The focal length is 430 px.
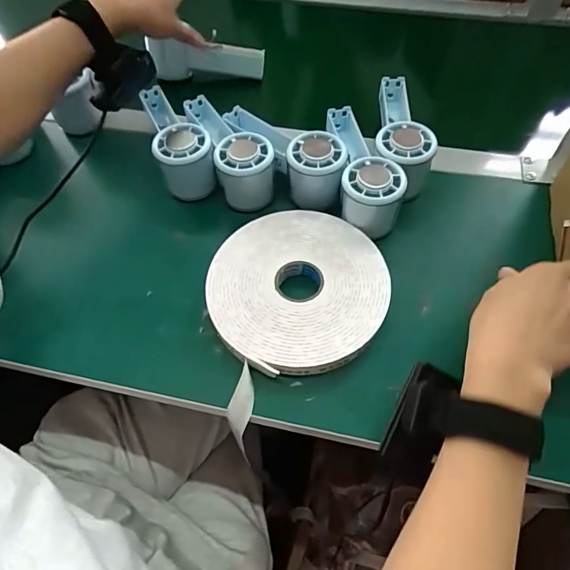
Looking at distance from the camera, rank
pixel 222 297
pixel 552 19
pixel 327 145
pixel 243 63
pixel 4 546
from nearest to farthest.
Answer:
pixel 4 546, pixel 222 297, pixel 327 145, pixel 243 63, pixel 552 19

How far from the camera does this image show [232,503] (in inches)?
19.31

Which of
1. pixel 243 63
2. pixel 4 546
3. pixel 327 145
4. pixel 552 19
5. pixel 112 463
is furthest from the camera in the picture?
pixel 552 19

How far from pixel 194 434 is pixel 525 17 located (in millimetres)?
750

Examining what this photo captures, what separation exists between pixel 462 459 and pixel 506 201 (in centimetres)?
30.3

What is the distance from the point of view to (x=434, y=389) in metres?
0.274

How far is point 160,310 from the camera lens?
0.389 meters

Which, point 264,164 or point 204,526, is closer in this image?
point 264,164

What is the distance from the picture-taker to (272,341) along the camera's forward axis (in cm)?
35.0

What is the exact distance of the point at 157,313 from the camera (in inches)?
15.28

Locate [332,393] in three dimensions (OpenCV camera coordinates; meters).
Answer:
(0.038, 0.088, 0.347)

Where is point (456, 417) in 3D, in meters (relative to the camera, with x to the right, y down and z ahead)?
(0.102, 0.079, 0.257)

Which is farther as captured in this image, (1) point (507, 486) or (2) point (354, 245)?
(2) point (354, 245)

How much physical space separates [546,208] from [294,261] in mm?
269

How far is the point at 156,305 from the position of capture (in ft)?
1.286

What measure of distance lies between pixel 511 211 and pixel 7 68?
0.546m

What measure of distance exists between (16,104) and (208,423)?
425 millimetres

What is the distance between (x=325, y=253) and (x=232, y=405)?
0.155 meters

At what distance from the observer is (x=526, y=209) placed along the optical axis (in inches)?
17.39

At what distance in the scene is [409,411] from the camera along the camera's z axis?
0.276 metres

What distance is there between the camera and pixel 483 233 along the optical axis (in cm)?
42.7

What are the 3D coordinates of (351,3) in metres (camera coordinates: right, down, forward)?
(0.105, -0.443, 0.678)
